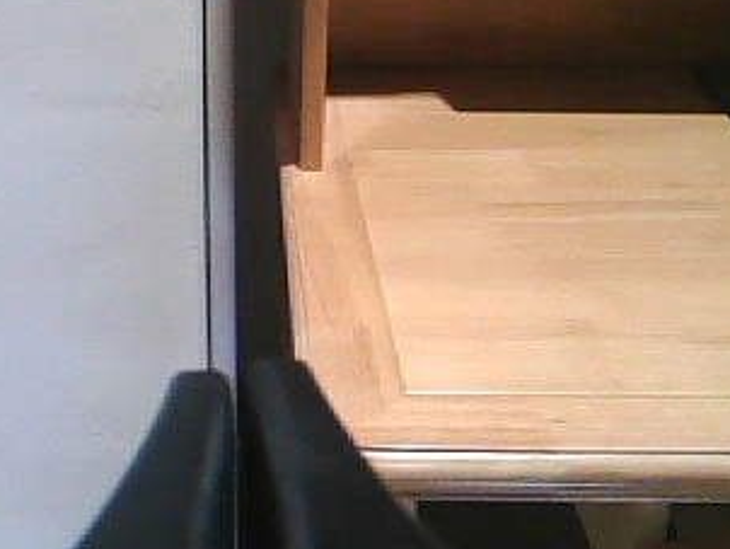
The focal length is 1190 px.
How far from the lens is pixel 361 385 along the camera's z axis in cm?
55.2

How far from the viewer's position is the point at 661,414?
0.55 m

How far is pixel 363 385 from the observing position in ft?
1.81

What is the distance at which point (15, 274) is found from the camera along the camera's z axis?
2.568 feet

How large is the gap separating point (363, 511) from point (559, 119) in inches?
31.53

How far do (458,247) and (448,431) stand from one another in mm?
175

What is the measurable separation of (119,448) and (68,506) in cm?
6.3

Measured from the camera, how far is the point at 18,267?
2.562ft

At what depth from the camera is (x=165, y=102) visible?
0.74 metres

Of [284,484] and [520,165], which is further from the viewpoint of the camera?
[520,165]

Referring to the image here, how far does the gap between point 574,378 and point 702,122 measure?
1.212 ft

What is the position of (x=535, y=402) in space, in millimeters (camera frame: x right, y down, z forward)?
(73, 55, 549)

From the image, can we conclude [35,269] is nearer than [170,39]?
No

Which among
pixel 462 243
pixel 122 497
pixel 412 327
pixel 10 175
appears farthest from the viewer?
pixel 10 175

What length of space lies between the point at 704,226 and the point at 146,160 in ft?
1.10

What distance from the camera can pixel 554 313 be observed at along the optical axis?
0.62 metres

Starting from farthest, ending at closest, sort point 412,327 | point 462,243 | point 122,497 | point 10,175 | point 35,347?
point 35,347, point 10,175, point 462,243, point 412,327, point 122,497

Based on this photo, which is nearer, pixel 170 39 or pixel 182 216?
pixel 170 39

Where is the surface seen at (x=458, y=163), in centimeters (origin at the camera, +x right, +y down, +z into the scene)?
(6.1, -7.3, 79.3)

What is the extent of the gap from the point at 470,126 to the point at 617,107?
11.7 centimetres

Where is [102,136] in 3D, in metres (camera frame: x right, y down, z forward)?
(-0.165, -0.086, 0.744)

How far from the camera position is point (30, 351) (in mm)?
811

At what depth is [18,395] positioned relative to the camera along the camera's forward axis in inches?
32.51
